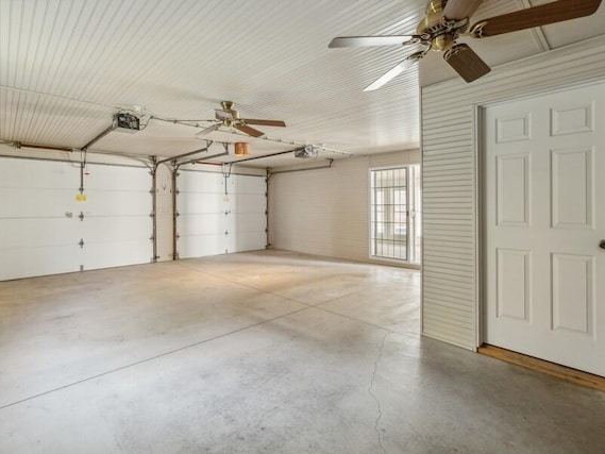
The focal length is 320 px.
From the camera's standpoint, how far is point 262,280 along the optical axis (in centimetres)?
597

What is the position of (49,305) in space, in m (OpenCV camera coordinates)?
(-3.54, 1.10, 4.36)

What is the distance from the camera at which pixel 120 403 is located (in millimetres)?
2174

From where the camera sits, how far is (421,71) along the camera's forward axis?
300cm

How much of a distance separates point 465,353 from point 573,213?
4.85 feet

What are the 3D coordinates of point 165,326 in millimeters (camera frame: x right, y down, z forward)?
(-1561, 1134, 3588)

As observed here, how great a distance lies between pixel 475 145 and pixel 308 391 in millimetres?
2583

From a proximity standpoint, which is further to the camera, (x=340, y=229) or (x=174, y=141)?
(x=340, y=229)

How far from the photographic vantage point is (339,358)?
2.87 metres

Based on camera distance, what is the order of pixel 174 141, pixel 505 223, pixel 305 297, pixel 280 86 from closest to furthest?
pixel 505 223
pixel 280 86
pixel 305 297
pixel 174 141

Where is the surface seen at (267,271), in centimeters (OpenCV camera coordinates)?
(-75, 95, 678)

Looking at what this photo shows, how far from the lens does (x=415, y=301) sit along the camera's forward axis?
4627 mm

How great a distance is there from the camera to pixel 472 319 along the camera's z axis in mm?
3061

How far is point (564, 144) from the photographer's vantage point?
264cm

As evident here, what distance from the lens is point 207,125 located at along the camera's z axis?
4.96 meters

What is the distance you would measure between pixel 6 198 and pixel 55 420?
590 centimetres

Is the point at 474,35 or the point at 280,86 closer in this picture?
the point at 474,35

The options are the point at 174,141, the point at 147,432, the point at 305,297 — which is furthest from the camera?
the point at 174,141

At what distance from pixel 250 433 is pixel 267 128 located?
443cm

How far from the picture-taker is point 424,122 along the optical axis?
334cm

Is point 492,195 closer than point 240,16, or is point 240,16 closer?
point 240,16

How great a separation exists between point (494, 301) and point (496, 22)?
2.29 metres

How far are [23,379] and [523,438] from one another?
352 cm
